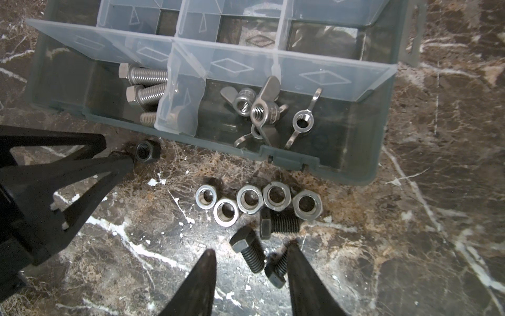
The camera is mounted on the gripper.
Question: Tallying items from right to left across the image, does the black nut at (148,150) get tallied before the black screw at (244,242)?
Answer: no

Question: Cutting away the image from the bottom up, is the black nut at (148,150) gone before the black screw at (244,242)?
Answer: no

Question: If pixel rows were numbered from the bottom of the photo upward, which of the black nut at (148,150) or the black screw at (244,242) would sit on a lower-numbered row?
Answer: the black screw

Question: To grab the black nut at (148,150) from the side while staying clear of the black screw at (244,242), approach from its right or left side, camera's view?
Answer: left

